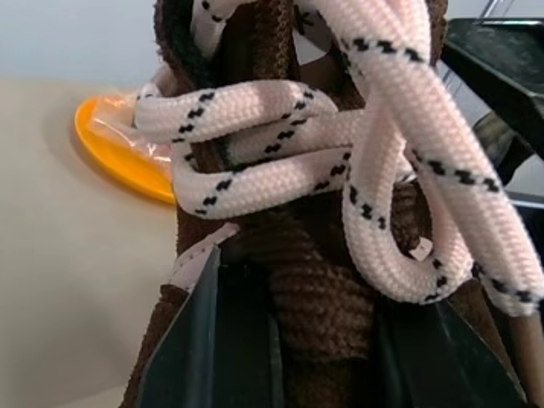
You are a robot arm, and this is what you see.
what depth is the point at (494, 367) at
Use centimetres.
6.2 cm
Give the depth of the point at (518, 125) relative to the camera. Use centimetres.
8.0 cm
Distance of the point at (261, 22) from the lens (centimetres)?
8.7 cm
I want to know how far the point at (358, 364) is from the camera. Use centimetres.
6.7 cm
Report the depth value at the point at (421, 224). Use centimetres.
7.4 cm
